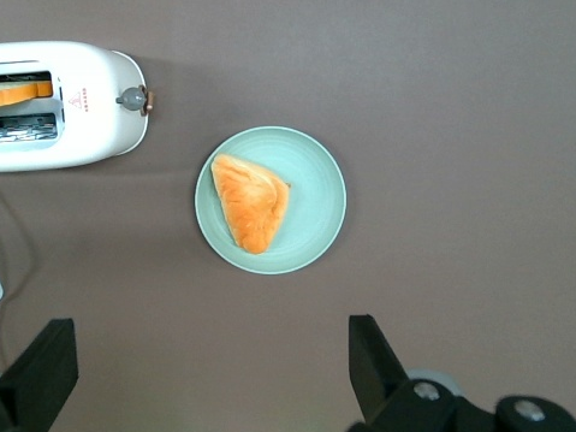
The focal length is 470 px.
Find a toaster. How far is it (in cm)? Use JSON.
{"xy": [87, 106], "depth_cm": 46.3}
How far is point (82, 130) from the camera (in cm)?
46.6
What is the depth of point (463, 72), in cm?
61.7
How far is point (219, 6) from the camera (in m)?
0.609
